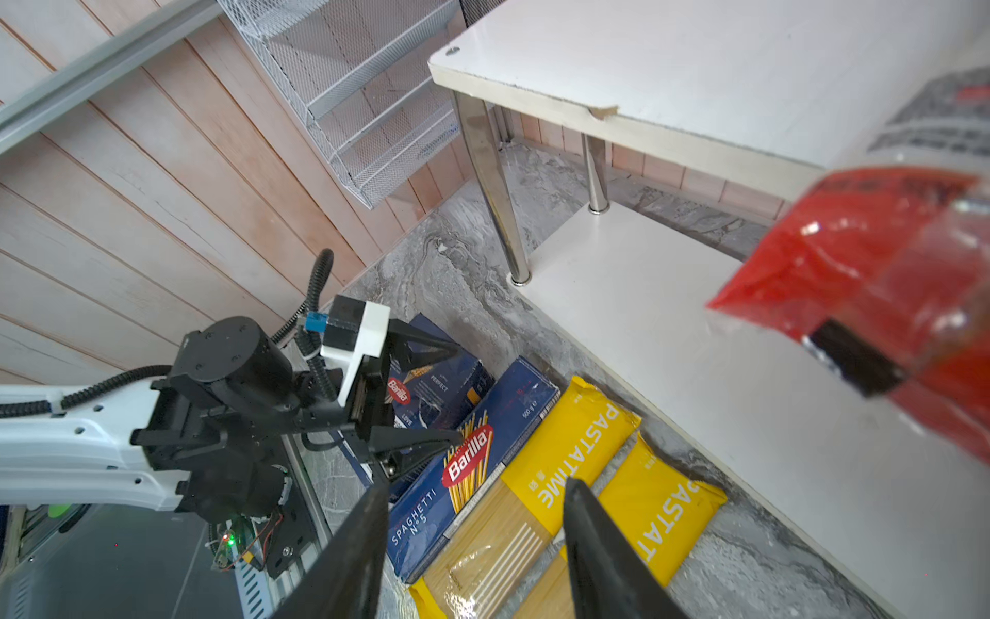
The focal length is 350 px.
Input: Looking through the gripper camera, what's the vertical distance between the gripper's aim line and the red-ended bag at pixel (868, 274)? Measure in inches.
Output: 2.3 inches up
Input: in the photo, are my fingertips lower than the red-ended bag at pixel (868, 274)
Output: yes
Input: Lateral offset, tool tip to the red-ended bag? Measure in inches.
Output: 3.5 inches to the right
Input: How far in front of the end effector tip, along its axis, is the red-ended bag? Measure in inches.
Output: roughly 0.3 inches
